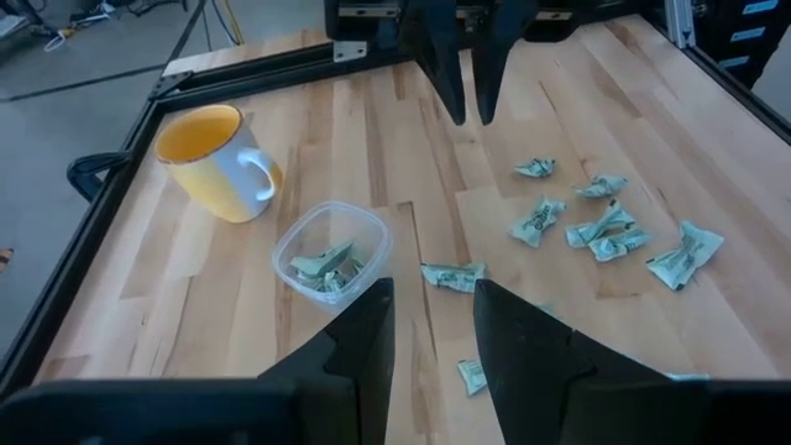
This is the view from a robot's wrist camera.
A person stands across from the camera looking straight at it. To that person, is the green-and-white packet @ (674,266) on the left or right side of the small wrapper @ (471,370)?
left
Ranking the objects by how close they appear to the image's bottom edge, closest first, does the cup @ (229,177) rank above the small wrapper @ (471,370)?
no
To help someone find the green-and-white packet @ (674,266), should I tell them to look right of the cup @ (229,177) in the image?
yes
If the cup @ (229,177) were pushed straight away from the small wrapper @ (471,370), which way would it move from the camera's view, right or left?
left
